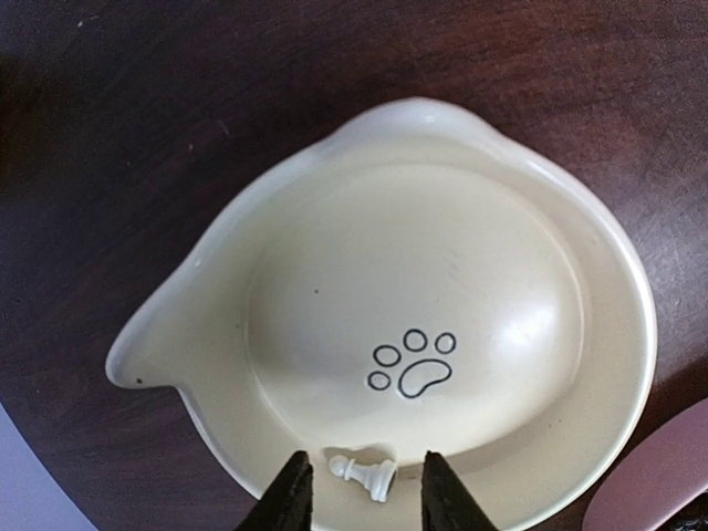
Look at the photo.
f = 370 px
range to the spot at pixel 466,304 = 10 cm
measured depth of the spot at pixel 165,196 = 12 cm
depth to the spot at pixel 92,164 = 12 cm
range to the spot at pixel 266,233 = 10 cm
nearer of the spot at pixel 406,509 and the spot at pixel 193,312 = the spot at pixel 193,312
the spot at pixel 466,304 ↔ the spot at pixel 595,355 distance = 4 cm
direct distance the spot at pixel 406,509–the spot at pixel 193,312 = 10 cm
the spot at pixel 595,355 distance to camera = 9 cm
